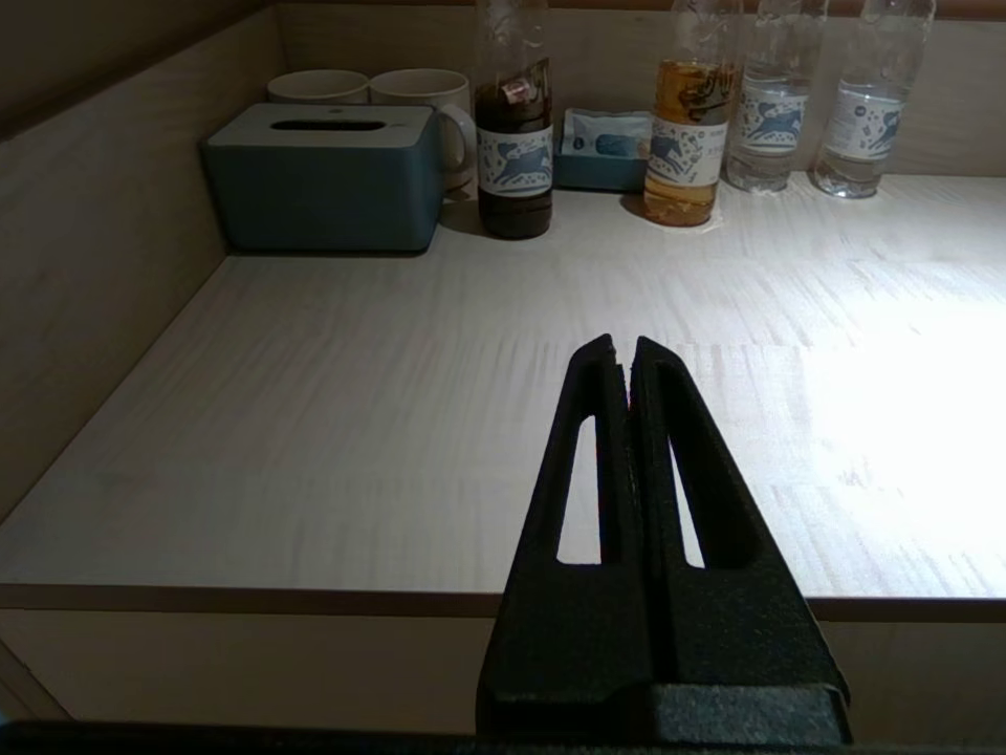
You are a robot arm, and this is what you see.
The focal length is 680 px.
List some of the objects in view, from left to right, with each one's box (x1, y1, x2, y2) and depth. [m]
small teal box: [201, 104, 443, 253]; 0.518 m
white mug: [267, 69, 369, 105]; 0.629 m
white mug: [370, 69, 477, 190]; 0.608 m
dark brown drink bottle: [474, 0, 553, 239]; 0.527 m
teal tissue box: [555, 146, 648, 193]; 0.666 m
white packet: [561, 108, 652, 159]; 0.669 m
clear water bottle: [726, 0, 829, 193]; 0.600 m
clear water bottle: [810, 0, 936, 198]; 0.602 m

